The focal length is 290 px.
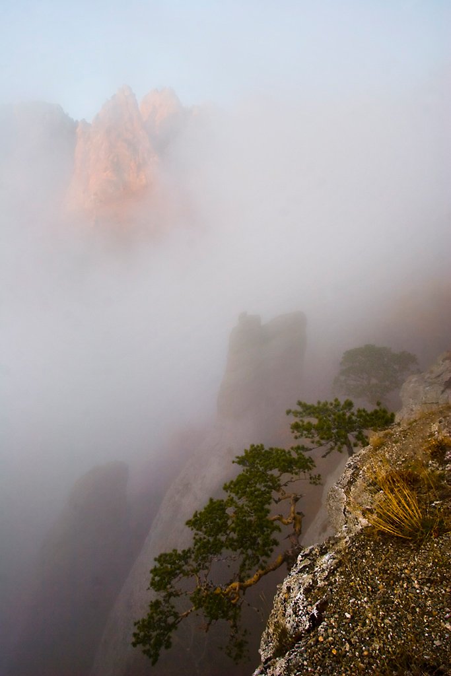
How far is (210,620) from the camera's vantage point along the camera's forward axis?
12.1 m

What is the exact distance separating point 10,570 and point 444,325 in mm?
77566

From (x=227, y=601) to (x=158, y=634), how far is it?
3.63 meters

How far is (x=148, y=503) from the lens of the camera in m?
43.8

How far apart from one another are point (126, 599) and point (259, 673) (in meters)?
38.6

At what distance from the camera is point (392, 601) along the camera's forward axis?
4.81m

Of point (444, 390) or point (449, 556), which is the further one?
point (444, 390)

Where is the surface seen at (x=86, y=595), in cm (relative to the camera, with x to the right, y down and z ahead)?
(-1778, 3298, 3712)

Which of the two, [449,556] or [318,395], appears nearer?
[449,556]

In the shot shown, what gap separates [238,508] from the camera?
13.4 m

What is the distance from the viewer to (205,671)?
975 inches

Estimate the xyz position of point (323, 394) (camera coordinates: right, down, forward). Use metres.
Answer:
(14.93, 8.57, 43.94)

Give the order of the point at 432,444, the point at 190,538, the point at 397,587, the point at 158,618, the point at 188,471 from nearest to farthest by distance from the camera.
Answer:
the point at 397,587 → the point at 432,444 → the point at 158,618 → the point at 190,538 → the point at 188,471

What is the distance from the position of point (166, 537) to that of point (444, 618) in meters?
37.5

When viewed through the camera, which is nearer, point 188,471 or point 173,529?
point 173,529

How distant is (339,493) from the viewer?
32.6ft

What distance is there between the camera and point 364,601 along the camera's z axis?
498cm

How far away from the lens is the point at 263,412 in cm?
4569

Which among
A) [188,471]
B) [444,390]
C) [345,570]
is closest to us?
[345,570]

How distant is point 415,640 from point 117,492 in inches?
2111

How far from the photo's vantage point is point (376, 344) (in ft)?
164

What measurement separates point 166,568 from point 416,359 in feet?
114

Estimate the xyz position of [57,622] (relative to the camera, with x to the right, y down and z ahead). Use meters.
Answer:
(-21.22, 36.04, 36.62)
